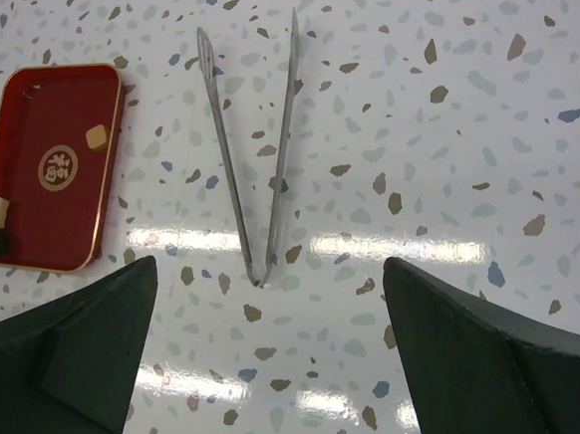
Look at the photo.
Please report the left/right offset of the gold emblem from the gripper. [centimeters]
It's 24.8 cm left.

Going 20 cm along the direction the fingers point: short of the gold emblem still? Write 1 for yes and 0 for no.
1

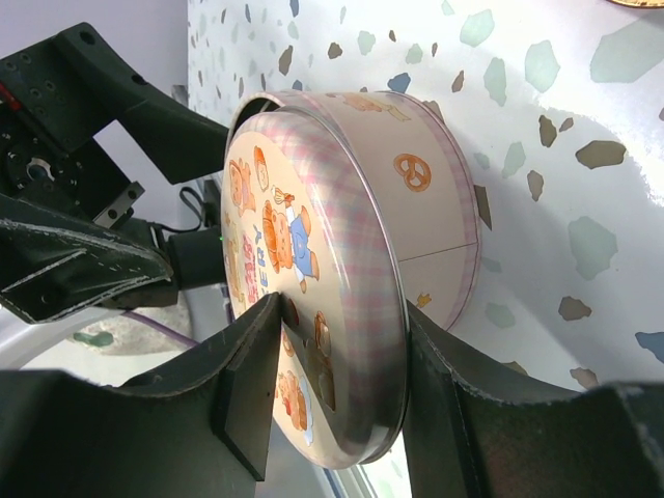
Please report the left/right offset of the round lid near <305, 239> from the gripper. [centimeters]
It's 0.9 cm left.

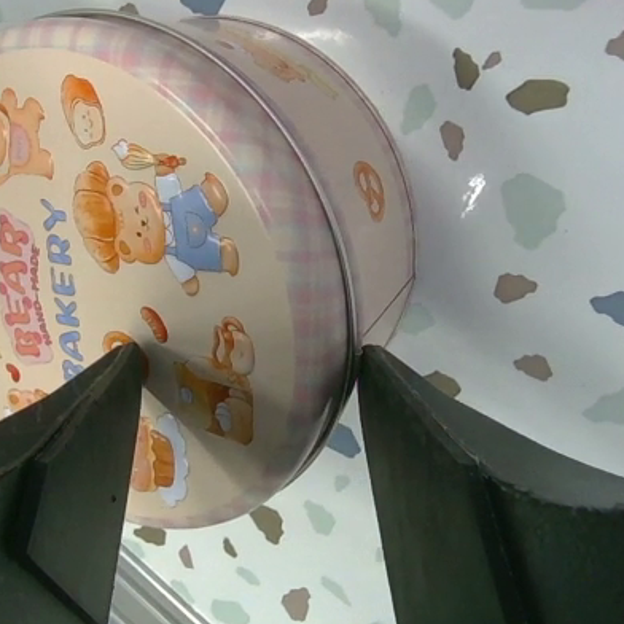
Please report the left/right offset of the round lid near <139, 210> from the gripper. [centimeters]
It's 2.3 cm left.

